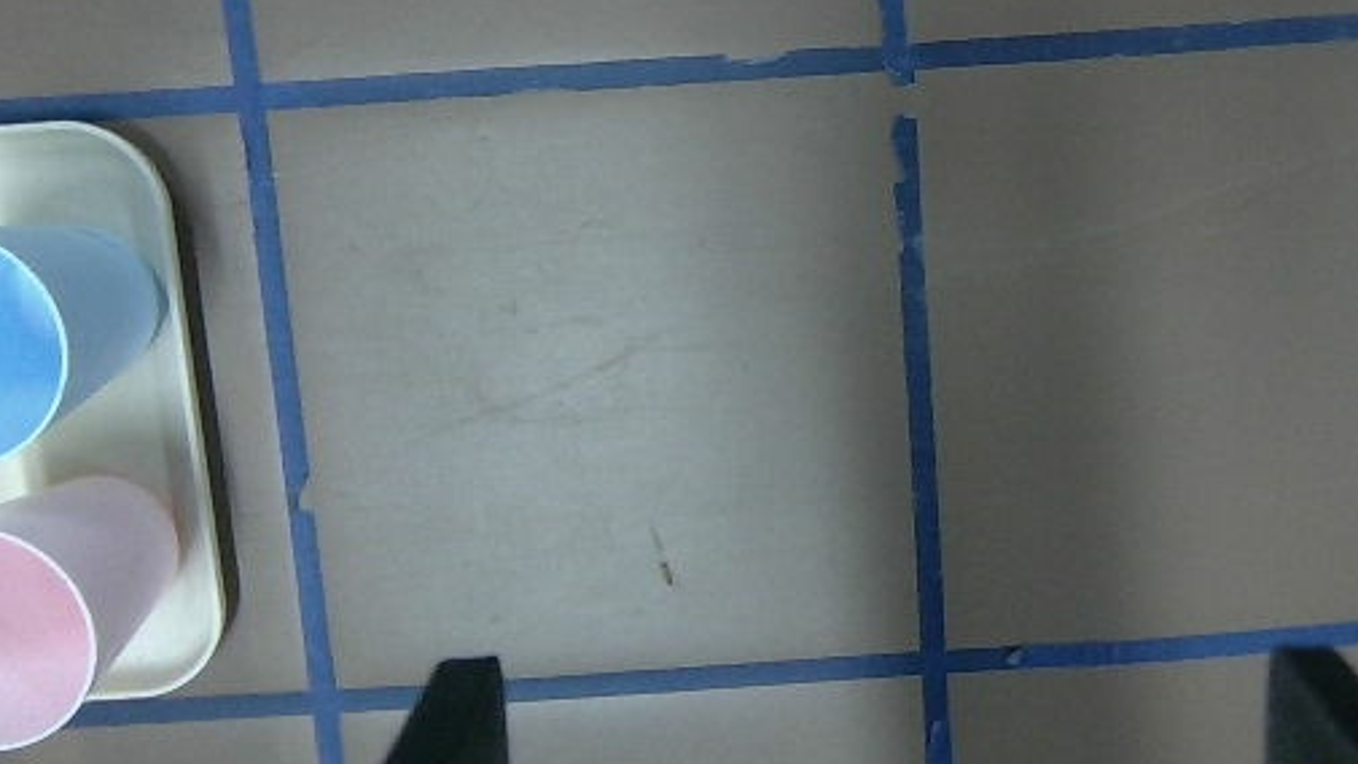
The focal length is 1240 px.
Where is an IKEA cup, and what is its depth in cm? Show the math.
Pixel: (30, 313)
Endpoints: (38, 227), (38, 434)
Apparent size = 434 - 227 = 207 px
Physical size ≈ 6.8 cm
Depth = focal length × physical size / apparent size = 1240 × 6.8 / 207 = 40.7 cm
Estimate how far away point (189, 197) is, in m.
0.467
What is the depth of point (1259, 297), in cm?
48.1
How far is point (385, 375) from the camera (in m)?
0.480
